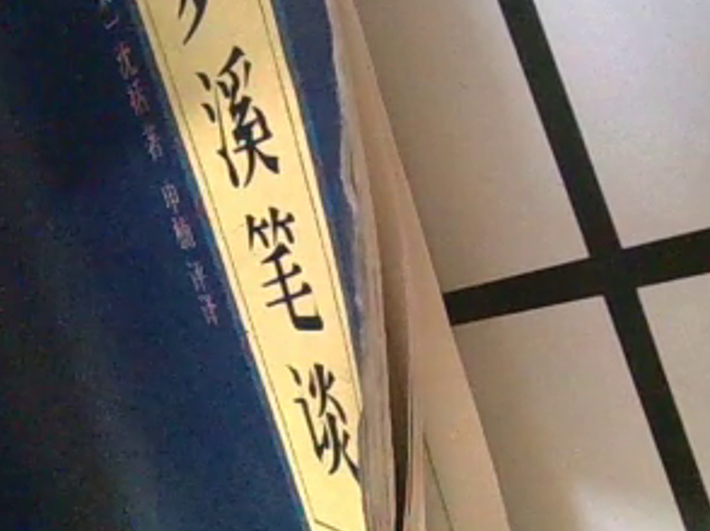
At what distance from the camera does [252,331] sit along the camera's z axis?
118mm

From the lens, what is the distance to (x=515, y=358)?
0.343 feet

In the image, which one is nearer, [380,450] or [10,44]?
[380,450]

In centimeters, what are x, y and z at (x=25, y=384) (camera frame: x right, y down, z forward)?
(-5.0, 1.8, 14.5)

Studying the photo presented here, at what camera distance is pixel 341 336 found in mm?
103

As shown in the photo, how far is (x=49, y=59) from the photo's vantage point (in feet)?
0.447

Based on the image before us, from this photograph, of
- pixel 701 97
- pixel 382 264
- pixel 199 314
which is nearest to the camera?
pixel 701 97

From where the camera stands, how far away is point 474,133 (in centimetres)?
9.9

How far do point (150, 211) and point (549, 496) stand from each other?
6.3 cm

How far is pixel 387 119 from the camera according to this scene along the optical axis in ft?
0.353

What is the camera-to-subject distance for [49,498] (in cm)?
14.5

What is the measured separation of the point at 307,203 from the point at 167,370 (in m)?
0.046

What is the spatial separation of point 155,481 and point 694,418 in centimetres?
8.5

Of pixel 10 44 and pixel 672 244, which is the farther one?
pixel 10 44

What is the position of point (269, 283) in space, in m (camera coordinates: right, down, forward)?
(-0.010, 0.002, 0.112)

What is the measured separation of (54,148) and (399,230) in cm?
6.4

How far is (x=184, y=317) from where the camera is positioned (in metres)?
0.130

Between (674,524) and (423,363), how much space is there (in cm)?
3.2

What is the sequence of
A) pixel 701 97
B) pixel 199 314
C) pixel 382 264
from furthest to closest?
pixel 199 314 → pixel 382 264 → pixel 701 97

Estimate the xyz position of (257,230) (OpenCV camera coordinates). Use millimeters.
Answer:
(-11, -4, 111)

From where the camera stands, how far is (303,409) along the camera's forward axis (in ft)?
0.373

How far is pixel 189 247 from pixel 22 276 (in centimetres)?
3.6

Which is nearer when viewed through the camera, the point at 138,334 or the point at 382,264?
the point at 382,264
